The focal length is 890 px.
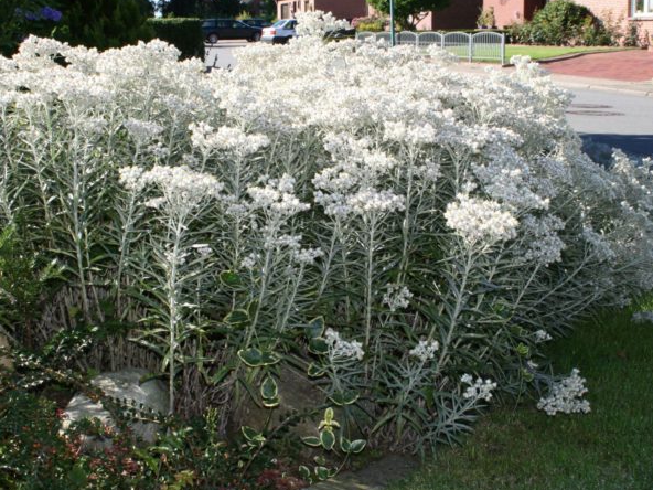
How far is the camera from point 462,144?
14.9 feet

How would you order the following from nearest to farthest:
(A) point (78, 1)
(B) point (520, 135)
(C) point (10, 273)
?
(C) point (10, 273)
(B) point (520, 135)
(A) point (78, 1)

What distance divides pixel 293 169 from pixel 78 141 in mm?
1130

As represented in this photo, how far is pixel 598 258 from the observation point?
196 inches

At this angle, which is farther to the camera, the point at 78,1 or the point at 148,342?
the point at 78,1

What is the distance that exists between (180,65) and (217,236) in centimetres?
119

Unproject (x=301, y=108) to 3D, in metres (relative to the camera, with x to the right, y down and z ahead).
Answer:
(-0.14, -0.78, 5.06)

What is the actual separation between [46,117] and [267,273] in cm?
144

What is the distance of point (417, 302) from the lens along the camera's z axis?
457cm

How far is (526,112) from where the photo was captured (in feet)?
18.0

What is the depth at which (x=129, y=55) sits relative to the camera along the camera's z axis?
16.6 ft

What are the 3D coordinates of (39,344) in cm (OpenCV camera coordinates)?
(-158, 55, 490)

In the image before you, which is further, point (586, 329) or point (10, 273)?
point (586, 329)

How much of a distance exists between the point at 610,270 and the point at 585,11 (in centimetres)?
3760

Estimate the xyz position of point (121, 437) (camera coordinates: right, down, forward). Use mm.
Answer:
(-869, 818, 3777)

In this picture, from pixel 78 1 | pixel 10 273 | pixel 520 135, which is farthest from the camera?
pixel 78 1

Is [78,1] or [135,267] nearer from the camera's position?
[135,267]

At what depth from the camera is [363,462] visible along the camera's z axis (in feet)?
14.4

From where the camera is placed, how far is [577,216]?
5363mm

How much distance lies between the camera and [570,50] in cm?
3683

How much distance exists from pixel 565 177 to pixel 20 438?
3056 mm

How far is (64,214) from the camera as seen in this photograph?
4.68 metres

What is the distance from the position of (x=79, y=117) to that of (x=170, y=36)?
72.4 feet
